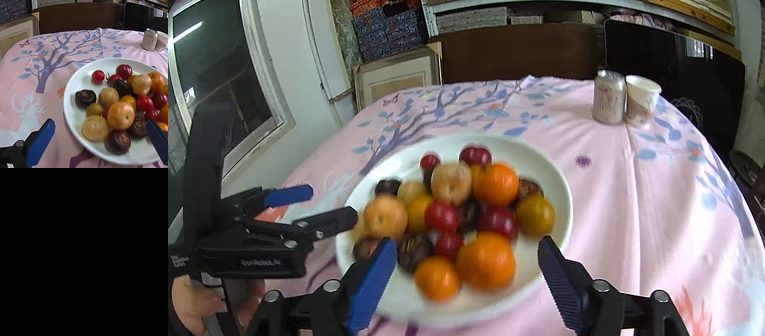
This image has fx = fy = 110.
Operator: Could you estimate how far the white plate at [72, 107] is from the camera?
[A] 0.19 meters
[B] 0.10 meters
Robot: [A]
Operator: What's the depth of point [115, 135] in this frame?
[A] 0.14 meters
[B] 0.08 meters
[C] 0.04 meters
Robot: [A]
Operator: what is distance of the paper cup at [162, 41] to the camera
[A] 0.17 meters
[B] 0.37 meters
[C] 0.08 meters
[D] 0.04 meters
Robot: [B]
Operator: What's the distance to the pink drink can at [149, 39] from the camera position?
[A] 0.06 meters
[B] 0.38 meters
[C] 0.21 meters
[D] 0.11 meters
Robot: [B]
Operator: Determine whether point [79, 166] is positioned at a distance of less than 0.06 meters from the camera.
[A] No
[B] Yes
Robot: [A]
